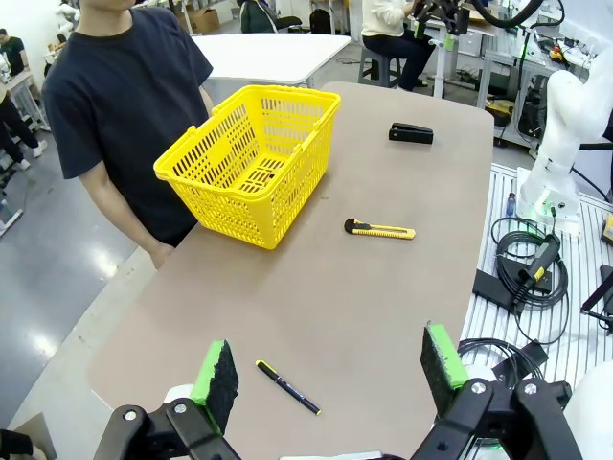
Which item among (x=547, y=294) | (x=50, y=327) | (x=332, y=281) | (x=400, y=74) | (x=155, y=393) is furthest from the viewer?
(x=400, y=74)

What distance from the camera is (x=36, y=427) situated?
119.1 cm

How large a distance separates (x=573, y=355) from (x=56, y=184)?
3.550m

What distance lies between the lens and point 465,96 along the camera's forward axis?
269.6 cm

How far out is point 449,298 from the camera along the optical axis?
22.98 inches

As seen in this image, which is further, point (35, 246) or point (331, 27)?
point (331, 27)

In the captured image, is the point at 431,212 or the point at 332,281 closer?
the point at 332,281

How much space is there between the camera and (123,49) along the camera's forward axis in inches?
24.19

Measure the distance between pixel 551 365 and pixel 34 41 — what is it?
5.738 metres

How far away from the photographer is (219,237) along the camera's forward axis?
2.400 ft

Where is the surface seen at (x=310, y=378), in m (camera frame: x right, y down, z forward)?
(0.008, 0.231, 0.520)

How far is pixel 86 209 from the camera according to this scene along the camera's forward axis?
2.250 metres

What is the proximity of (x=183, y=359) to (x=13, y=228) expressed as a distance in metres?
2.892

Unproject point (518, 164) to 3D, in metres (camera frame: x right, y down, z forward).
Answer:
(1.438, -0.465, 2.004)

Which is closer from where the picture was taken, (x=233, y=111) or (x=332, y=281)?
(x=332, y=281)

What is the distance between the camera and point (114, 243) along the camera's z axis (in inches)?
78.22

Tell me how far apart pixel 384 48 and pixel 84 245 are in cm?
266.8

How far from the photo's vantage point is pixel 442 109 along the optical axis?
0.990 metres

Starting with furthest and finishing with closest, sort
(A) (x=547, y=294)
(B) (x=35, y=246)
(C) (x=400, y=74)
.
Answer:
(C) (x=400, y=74) → (B) (x=35, y=246) → (A) (x=547, y=294)

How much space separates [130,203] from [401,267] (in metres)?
0.697

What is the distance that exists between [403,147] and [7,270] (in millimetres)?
2823

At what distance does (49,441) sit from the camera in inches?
45.50

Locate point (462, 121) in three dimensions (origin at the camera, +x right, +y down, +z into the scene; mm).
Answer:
(475, -340, 941)
